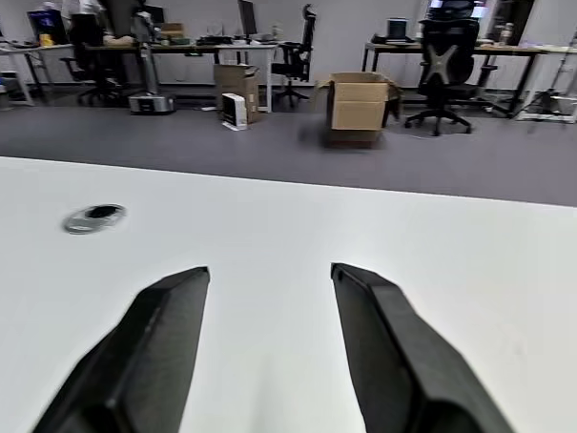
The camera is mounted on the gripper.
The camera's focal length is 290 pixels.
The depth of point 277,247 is 10.2 inches.
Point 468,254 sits 10.0 inches from the camera.
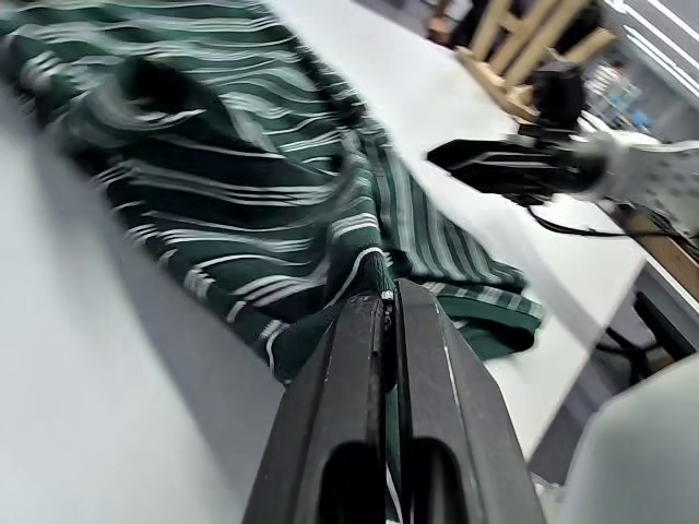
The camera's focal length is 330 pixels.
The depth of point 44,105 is 5.5 inches.
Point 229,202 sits 6.1 inches from the camera.
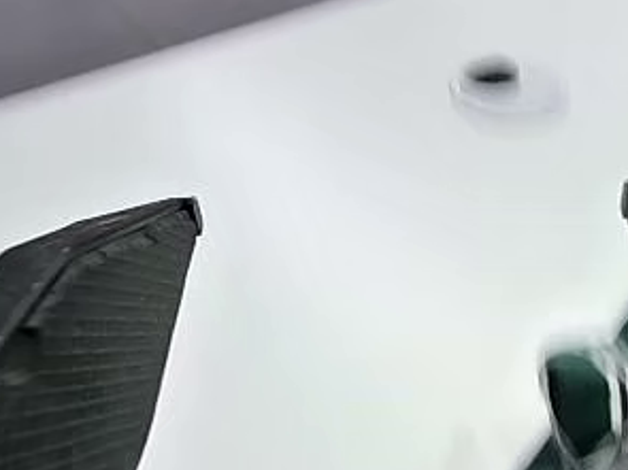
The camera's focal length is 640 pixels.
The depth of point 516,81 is 14.7 inches.
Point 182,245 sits 3.8 inches from the camera.
